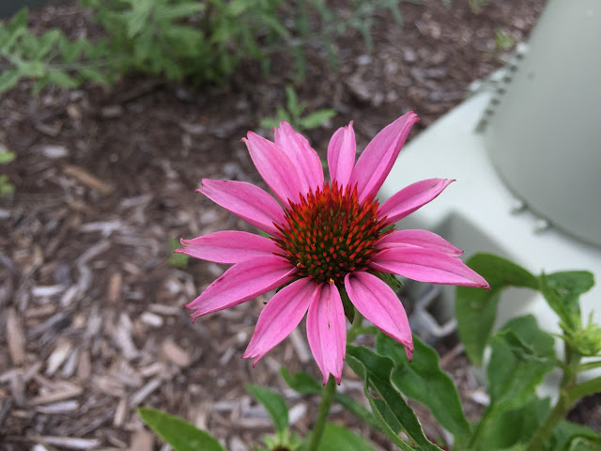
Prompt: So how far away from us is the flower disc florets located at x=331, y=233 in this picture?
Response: roughly 0.248 m

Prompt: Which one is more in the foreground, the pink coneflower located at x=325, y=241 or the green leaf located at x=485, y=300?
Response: the pink coneflower

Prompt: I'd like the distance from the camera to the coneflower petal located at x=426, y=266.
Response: roughly 0.225 m

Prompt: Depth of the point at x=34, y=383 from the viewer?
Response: roughly 0.418 m

